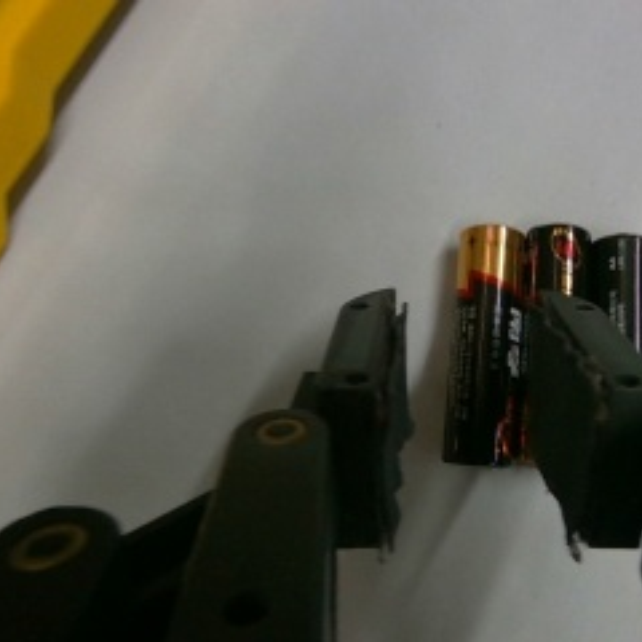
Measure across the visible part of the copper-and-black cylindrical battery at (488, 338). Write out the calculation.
Real size ≈ 4.8 cm
Endpoints: (479, 465), (497, 225)
Size in pixels = √((497 - 479)² + (465 - 225)²) = 241 px
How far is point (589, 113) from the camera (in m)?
0.14
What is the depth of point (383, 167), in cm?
13.3
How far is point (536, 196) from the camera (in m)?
0.13
